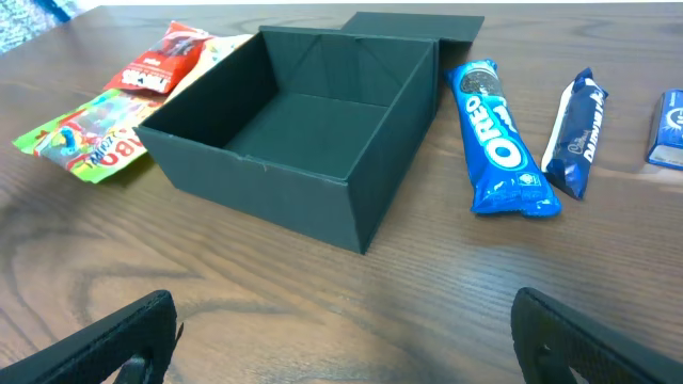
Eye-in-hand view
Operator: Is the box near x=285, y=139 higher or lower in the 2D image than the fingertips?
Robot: higher
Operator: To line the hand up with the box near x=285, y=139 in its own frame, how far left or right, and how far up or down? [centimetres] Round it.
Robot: left 6 centimetres / down 3 centimetres
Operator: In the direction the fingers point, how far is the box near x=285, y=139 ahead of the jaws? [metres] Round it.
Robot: 0.28 metres
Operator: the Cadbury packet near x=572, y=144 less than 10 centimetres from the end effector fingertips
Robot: no
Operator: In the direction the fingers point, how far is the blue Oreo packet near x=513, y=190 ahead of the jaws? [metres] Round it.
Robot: 0.15 metres
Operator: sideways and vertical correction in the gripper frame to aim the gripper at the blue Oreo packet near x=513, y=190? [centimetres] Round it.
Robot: right 12 centimetres / down 3 centimetres
